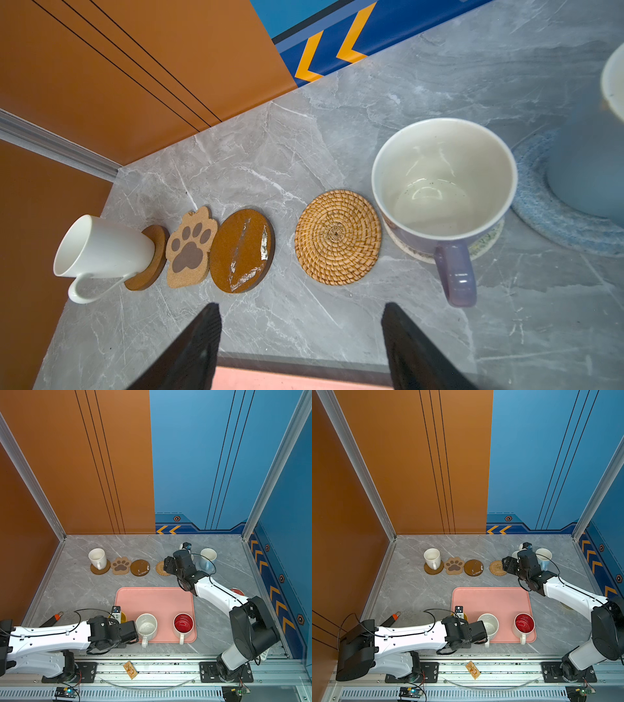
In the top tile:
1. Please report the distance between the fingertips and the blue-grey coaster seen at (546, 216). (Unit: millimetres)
225
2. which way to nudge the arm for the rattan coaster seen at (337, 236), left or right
right
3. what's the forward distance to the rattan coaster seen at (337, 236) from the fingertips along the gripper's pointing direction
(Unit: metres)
0.145
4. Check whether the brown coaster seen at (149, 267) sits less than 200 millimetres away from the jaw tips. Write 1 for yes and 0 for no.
0
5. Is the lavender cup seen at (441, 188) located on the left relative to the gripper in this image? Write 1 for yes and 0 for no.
0
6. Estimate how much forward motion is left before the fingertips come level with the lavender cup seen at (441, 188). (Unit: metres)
0.136
